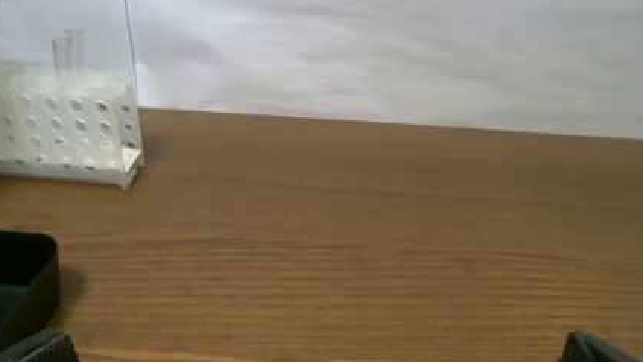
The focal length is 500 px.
<question>what depth is point <345, 335> at</question>
<answer>327 millimeters.</answer>
<question>Estimate the camera's range to point <620, 23>.</question>
<answer>587 millimeters.</answer>
<question>Who is nearer to the camera, point <446, 88> or point <49, 318>?</question>
<answer>Point <49, 318>.</answer>
